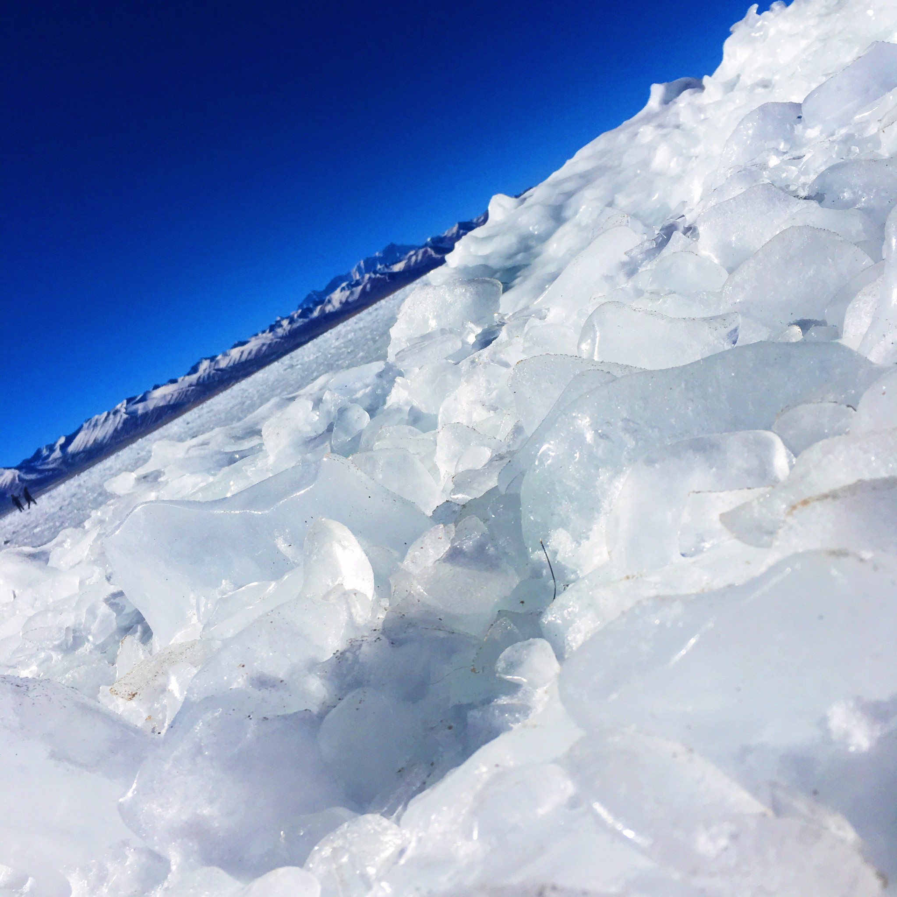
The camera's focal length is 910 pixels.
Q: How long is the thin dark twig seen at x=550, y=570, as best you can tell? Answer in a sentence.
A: I'd guess 5.8 cm.
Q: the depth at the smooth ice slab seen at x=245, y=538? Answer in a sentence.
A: The camera is 119.7 cm from the smooth ice slab seen at x=245, y=538.
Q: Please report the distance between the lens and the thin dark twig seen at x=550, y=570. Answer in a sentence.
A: It's roughly 90.0 cm from the lens.
